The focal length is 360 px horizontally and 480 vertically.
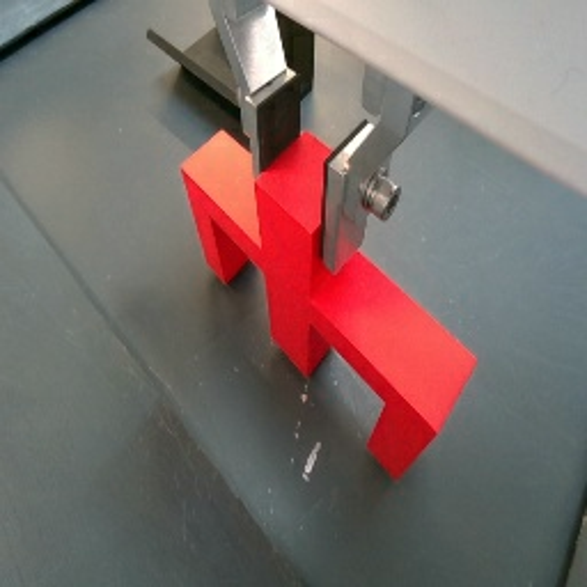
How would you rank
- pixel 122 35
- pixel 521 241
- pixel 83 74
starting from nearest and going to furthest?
pixel 521 241
pixel 83 74
pixel 122 35

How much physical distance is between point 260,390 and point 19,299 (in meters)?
0.152

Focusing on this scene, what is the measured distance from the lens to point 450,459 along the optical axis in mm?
200

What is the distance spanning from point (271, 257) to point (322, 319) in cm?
3.2

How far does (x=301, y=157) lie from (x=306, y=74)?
0.201 meters

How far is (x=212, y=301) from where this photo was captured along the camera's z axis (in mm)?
245

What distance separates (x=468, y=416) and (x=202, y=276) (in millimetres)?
183

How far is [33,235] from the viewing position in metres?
0.251

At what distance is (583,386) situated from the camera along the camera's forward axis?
214 mm

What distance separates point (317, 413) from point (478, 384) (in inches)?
3.90

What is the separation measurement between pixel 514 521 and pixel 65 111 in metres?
0.416

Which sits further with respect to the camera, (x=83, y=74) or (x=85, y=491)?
(x=83, y=74)

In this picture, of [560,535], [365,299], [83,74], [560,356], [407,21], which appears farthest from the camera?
[83,74]

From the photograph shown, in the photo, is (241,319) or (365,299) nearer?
(365,299)

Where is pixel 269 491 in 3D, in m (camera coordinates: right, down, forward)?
(-0.010, 0.082, 0.196)

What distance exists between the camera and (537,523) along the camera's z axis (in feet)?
0.609

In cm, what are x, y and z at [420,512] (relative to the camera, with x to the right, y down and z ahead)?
(7.2, 8.8, 19.0)

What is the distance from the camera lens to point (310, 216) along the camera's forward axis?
0.134 m

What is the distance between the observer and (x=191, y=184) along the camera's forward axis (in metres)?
0.195

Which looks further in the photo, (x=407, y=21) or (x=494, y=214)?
(x=494, y=214)

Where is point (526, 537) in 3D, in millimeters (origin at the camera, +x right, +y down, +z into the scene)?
(124, 95, 184)

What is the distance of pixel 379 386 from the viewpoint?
150 millimetres

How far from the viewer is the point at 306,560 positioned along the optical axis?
0.599 ft
